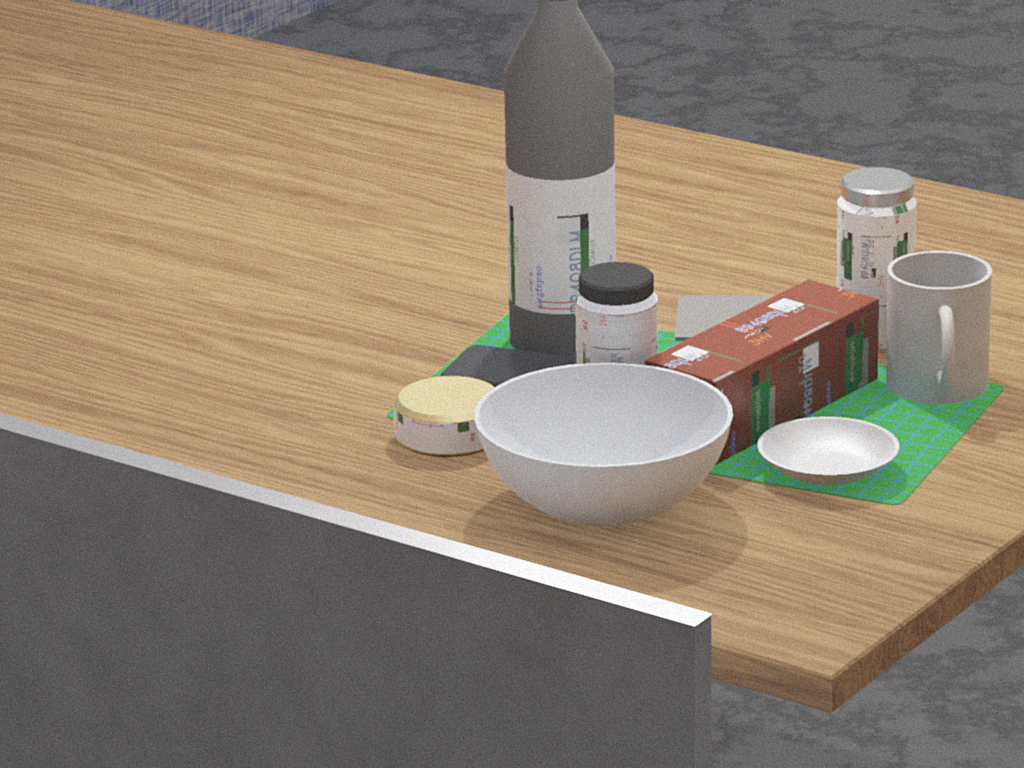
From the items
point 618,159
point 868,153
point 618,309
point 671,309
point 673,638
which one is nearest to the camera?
point 673,638

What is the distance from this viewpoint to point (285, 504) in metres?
2.795

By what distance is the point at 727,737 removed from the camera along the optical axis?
14.193ft

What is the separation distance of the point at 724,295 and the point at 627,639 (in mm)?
847

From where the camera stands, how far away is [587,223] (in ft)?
10.795

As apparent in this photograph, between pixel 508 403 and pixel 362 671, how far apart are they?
0.373 meters

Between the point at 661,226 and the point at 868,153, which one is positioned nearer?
the point at 661,226

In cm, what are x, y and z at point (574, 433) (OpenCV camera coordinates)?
(4.8, 3.8, 313.3)

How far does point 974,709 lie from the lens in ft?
14.348

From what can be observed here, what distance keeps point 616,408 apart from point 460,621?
0.447 meters

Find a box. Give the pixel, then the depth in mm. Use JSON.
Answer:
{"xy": [783, 357], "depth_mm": 3169}

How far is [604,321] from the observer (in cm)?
313.4

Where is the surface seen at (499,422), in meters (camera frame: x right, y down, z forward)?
(-0.009, 0.029, 3.095)

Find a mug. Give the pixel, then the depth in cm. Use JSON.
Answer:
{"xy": [938, 327], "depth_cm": 320.8}

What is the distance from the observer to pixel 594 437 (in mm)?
3134

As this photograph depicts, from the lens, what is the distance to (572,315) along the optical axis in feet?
10.882

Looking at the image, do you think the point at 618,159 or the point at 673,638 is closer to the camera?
the point at 673,638

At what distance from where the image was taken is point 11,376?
10.907 feet

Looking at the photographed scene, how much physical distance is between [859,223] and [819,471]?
267 millimetres
